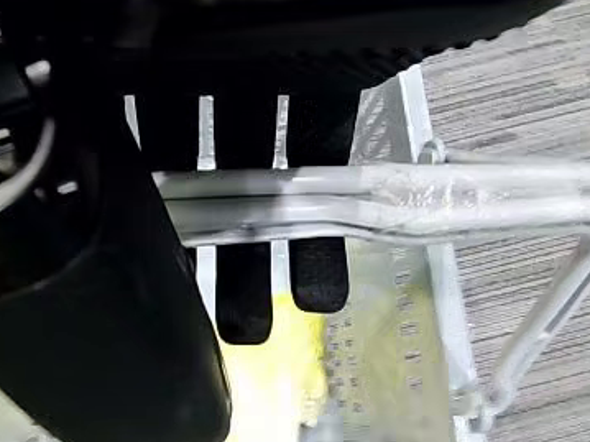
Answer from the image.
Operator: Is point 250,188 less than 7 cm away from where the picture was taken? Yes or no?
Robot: no
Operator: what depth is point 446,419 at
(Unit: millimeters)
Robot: From the lens, point 446,419 is about 229 mm away.
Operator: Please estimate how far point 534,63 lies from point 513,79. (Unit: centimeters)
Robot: Point 534,63 and point 513,79 are 4.8 cm apart.
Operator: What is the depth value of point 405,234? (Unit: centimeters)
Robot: Measured from the camera, point 405,234 is 10.7 cm away.
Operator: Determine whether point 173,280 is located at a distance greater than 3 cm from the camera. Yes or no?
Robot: yes
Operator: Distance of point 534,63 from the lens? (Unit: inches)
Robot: Point 534,63 sits 33.3 in from the camera.
